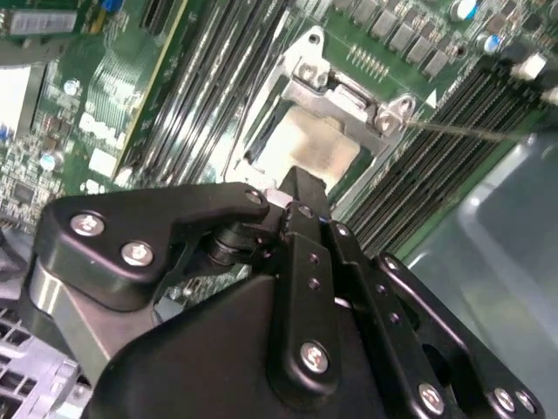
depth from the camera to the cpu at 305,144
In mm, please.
179 mm.
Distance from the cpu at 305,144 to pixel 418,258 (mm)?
101 mm.
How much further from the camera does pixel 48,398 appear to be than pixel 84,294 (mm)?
146 mm.
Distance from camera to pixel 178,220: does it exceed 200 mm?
No.
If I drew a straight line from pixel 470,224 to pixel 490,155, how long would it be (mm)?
39 mm.
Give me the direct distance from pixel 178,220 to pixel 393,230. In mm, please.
153 mm.
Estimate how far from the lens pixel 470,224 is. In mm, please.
189 mm.
